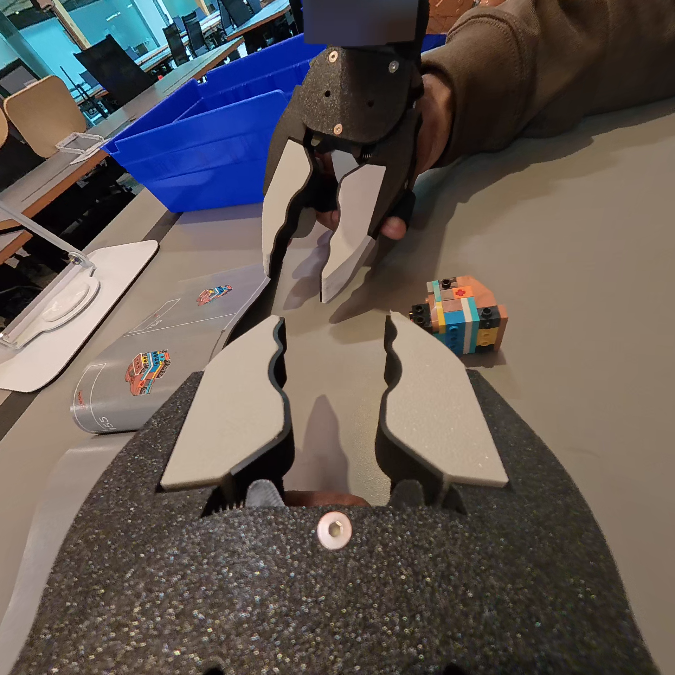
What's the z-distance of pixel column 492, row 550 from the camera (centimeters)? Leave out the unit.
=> 4.7
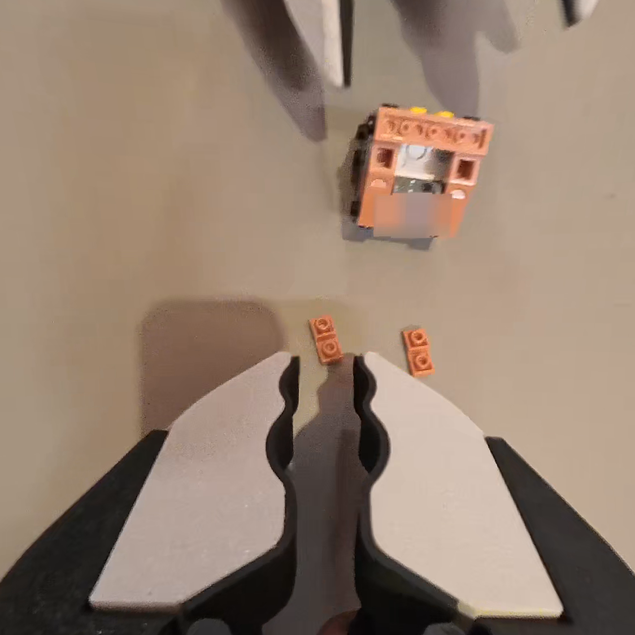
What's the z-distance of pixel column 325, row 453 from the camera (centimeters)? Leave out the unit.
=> 15.1
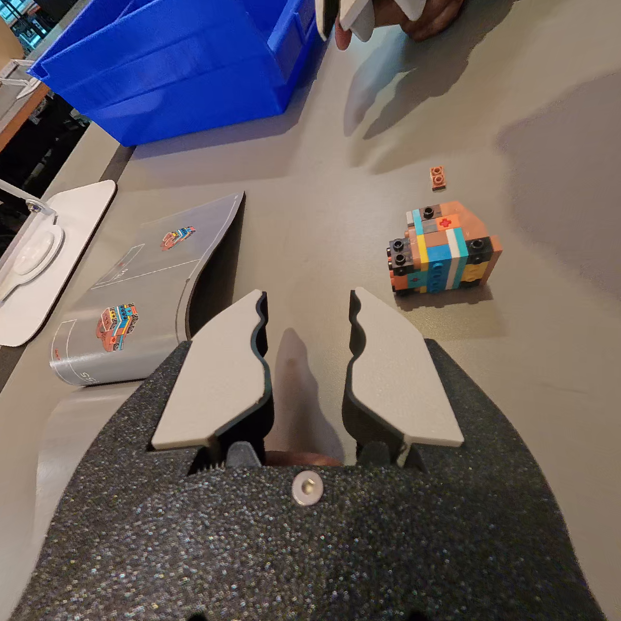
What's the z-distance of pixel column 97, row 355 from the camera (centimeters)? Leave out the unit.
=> 17.4
